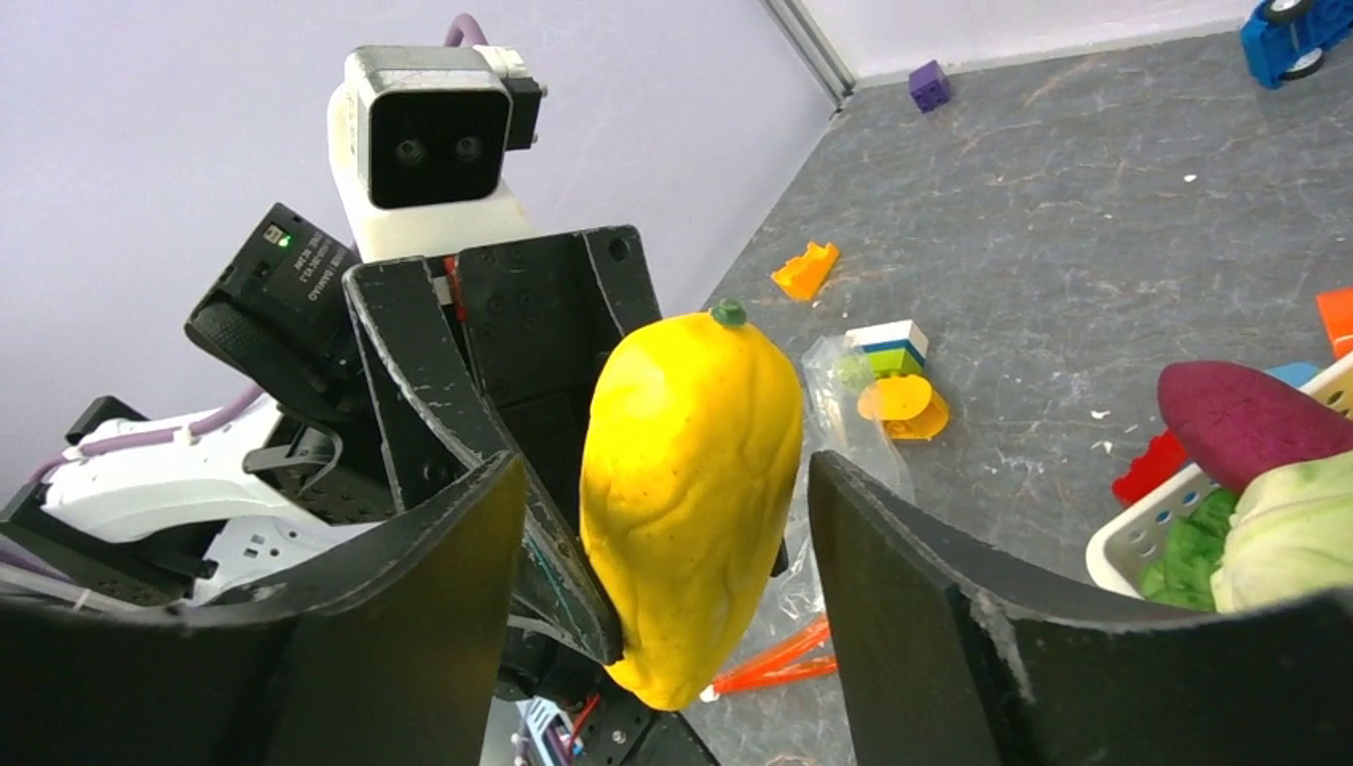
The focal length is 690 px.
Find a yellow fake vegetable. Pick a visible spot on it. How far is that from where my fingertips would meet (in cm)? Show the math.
Where the fingertips would meet: pixel (665, 463), depth ≈ 15.0 cm
Yellow fake vegetable: pixel (693, 447), depth ≈ 12.3 cm
Ahead = object depth − fingertip depth = 12.3 − 15.0 = -2.7 cm
Right of the fingertips ≈ 0.5 cm
Down from the fingertips ≈ -0.6 cm
Straight-line distance = √(ahead² + right² + down²) = √((-2.7)² + 0.5² + (-0.6)²) = 2.8 cm
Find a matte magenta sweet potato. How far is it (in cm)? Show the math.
Location: (1246, 423)
Opposite edges: (1219, 483), (1274, 378)
Size in pixels = √((1274 − 1219)² + (483 − 378)²) = 119 px
Actual size ≈ 4.8 cm
Depth = focal length × actual size ÷ size in pixels = 690 × 4.8 ÷ 119 = 27.8 cm
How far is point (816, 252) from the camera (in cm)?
74.2
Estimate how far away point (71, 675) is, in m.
0.041
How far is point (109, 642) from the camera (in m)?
0.043
